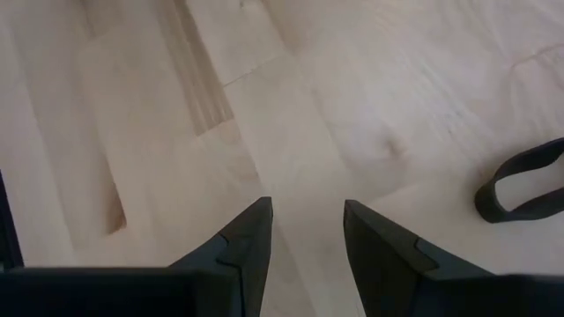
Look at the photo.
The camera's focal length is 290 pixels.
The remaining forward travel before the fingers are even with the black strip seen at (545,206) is 1.4 centimetres.
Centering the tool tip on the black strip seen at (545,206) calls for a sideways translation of 10.5 centimetres to the right.
